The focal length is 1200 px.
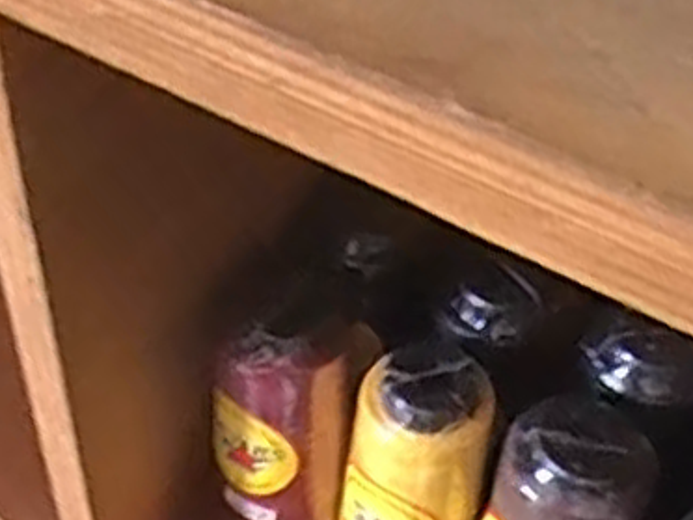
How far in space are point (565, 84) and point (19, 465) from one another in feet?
1.11

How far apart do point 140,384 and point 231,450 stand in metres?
0.04

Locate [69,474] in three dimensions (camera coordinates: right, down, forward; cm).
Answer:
(-9.1, 7.0, 38.9)

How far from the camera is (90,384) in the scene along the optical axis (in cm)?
38.0

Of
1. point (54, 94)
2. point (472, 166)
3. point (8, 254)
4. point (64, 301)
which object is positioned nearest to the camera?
point (472, 166)

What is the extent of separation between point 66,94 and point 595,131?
141 mm

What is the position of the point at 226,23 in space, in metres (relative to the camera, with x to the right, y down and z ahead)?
(-0.021, -0.042, 0.212)

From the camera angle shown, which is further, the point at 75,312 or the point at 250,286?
the point at 250,286

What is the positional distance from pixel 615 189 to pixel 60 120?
0.500 ft

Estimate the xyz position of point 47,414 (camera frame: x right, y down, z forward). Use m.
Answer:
(-0.092, 0.048, 0.366)

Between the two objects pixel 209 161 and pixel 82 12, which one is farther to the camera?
pixel 209 161

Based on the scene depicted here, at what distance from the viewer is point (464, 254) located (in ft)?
1.40

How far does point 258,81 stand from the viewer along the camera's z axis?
21.7 centimetres

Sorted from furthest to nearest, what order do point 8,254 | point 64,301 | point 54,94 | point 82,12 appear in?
point 64,301 > point 8,254 > point 54,94 > point 82,12

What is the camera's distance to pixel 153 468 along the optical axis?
429 mm

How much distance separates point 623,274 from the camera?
0.20 m

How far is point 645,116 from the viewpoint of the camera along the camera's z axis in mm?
199

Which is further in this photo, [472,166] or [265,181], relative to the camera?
[265,181]

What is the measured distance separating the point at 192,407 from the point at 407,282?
8.8 centimetres

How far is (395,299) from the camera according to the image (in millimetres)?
430

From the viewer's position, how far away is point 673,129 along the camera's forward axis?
0.645ft

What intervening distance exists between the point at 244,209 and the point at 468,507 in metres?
0.12

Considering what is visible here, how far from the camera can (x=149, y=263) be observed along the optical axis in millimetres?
367
